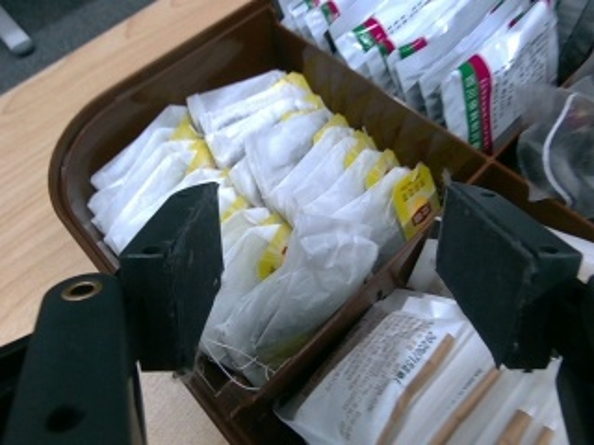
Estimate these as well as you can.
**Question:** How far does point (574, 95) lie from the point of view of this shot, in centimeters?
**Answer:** 13.5 centimeters or so.

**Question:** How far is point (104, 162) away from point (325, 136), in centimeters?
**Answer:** I'd say 9.7 centimeters.

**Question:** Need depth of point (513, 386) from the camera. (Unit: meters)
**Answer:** About 0.113 meters from the camera.

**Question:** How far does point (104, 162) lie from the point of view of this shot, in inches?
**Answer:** It's roughly 6.8 inches from the lens.

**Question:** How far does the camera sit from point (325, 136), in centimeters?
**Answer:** Somewhere near 18.2 centimeters.

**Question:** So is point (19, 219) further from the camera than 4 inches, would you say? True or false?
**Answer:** True.

